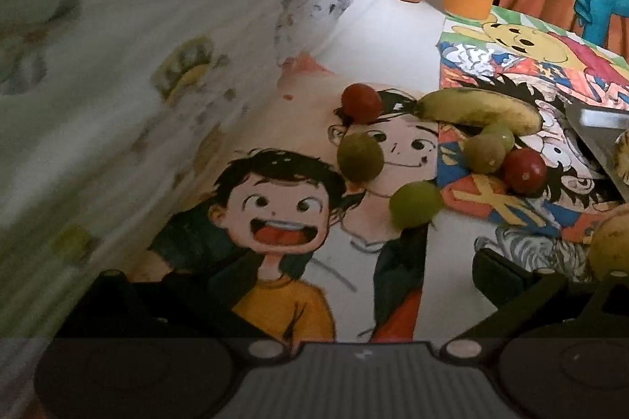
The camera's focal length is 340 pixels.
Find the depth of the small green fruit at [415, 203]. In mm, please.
175 mm

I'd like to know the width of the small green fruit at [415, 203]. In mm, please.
28 mm

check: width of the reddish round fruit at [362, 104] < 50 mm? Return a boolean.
true

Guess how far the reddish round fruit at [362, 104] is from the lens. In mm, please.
242 mm

